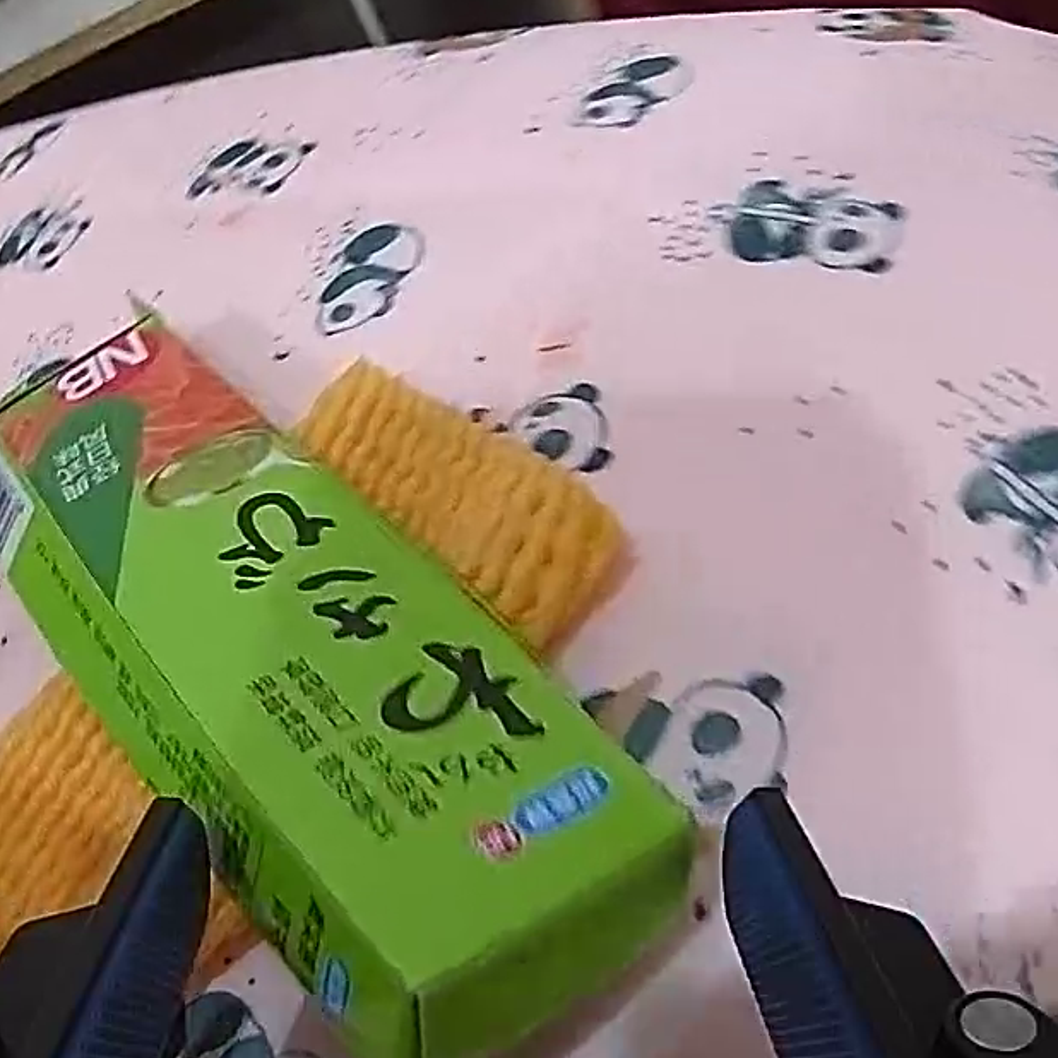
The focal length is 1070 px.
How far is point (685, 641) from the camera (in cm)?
15.5
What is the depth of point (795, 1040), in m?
0.088
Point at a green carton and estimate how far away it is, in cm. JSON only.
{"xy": [290, 709], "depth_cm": 12.6}
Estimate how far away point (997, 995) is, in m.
0.076
